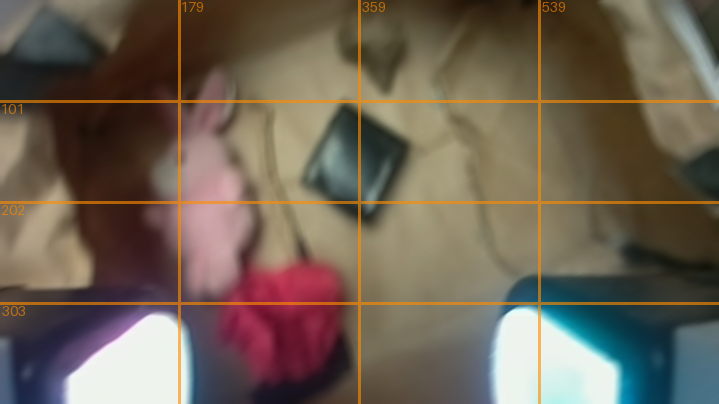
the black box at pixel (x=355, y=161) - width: 4.2 cm
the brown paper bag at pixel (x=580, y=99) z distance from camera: 22.2 cm
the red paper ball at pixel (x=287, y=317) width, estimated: 5.7 cm
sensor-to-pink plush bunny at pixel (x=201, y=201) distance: 19.4 cm
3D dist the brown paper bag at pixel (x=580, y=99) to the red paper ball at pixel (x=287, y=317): 18.9 cm
